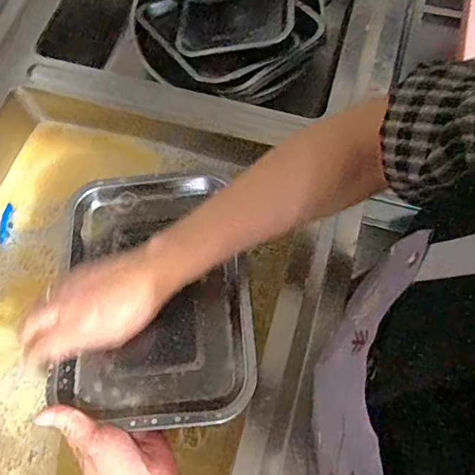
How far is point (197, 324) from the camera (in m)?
0.485
